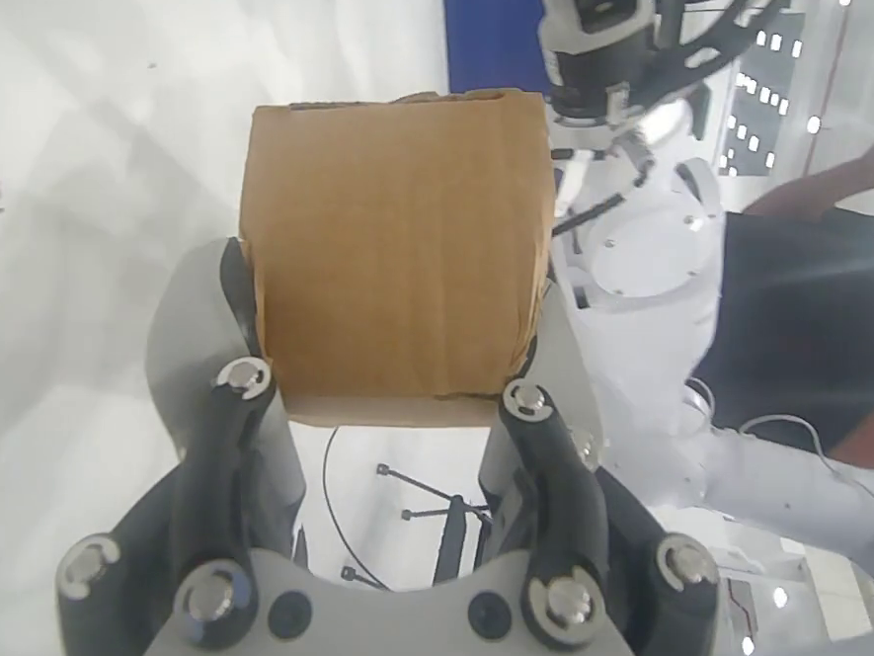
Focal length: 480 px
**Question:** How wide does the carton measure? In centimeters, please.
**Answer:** About 7.4 cm.

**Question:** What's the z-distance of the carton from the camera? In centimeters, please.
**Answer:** About 11.3 cm.

